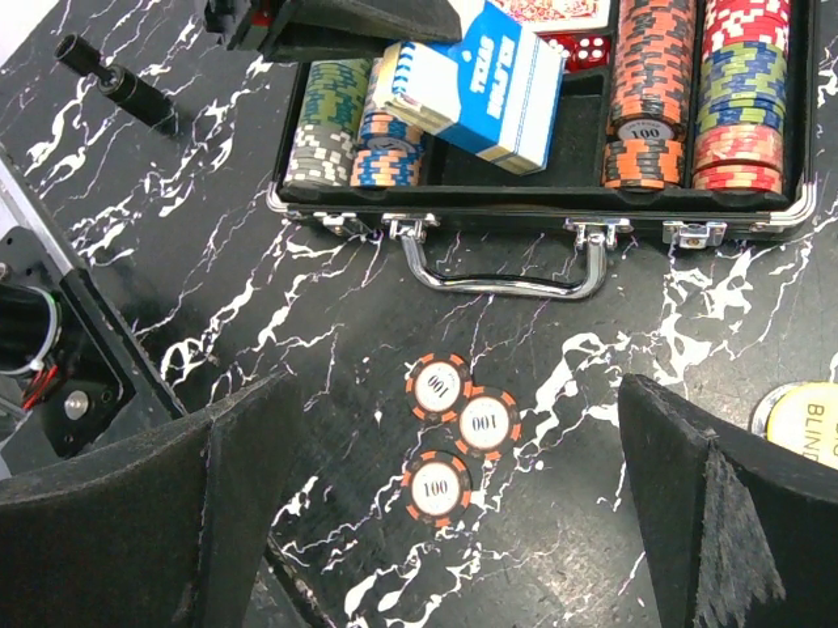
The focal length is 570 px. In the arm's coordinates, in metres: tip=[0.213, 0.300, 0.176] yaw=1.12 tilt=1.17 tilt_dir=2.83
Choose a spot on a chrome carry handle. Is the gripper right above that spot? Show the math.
Chrome carry handle: at (506, 284)
Going straight down, the gripper lands at: (563, 432)
Offset right in the image: about -0.026 m
Offset up in the image: about 0.081 m
Image right, in the arm's axes = (cos(yaw), sin(yaw)) = (cos(1.12), sin(1.12)) = (0.436, 0.900)
Image up, in the arm's axes = (-sin(yaw), cos(yaw)) = (-0.900, 0.436)
Move = offset right * image right + offset up * image up = -0.026 * (0.436, 0.900) + 0.081 * (-0.900, 0.436) = (-0.084, 0.012) m
New position = tip + move = (0.213, 0.300) + (-0.084, 0.012) = (0.129, 0.312) m
Length of the move = sqrt((-0.084)^2 + 0.012^2) = 0.085 m
Lined up (within 0.02 m)? 0.085 >= 0.02, so no
